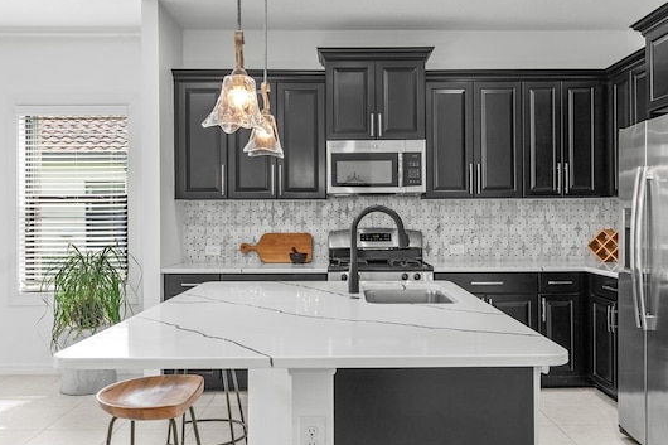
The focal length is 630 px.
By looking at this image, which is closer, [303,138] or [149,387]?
[149,387]

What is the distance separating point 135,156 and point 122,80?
2.10 feet

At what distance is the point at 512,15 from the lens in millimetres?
4735

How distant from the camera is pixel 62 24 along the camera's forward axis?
16.4 ft

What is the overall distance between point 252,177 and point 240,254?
2.36 feet

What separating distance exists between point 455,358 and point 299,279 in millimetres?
3015

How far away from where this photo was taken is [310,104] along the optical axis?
4833 millimetres

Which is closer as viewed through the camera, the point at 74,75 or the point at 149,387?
the point at 149,387

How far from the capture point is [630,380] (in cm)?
341

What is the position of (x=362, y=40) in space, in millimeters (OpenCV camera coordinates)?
(234, -1494, 5120)

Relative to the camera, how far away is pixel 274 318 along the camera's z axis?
2221 mm

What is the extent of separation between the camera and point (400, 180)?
4.75 m

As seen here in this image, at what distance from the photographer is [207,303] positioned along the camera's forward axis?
8.58 feet

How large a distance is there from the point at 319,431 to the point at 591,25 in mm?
4414

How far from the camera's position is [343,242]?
16.8 ft

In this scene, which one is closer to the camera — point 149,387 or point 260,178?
point 149,387

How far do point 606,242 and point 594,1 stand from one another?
5.79ft

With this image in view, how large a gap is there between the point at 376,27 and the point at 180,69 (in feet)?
5.19

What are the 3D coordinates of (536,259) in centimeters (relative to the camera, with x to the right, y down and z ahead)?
(167, 30, 513)

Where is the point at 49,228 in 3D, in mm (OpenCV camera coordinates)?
(-2354, 51, 5229)

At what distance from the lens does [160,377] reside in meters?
2.46
